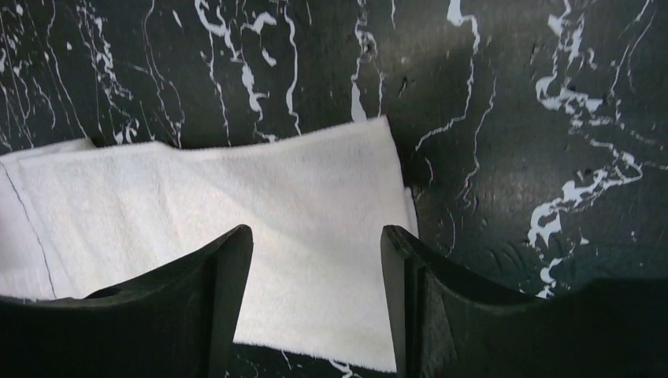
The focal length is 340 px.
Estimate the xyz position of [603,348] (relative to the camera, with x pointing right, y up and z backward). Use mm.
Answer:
(28, -16, -35)

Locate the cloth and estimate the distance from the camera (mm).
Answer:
(237,198), 237 mm

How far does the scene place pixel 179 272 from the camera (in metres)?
0.088

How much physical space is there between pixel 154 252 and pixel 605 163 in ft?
1.026

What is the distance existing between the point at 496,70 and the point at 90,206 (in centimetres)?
30.6

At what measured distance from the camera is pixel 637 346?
0.032 metres

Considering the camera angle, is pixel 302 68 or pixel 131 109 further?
pixel 131 109

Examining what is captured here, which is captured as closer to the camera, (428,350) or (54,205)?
(428,350)

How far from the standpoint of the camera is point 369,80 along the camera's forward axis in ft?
0.645

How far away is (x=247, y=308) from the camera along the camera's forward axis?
271mm

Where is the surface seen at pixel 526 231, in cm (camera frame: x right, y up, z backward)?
(11.1, -2.3, -19.7)

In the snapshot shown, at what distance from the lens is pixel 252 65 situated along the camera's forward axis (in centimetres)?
21.5

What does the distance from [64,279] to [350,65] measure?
338 millimetres

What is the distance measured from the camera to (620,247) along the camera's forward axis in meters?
0.184

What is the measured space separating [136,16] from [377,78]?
0.170 meters

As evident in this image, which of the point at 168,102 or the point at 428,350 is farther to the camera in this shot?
the point at 168,102

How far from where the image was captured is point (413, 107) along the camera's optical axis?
7.63 inches

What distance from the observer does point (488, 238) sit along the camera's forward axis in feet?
0.673
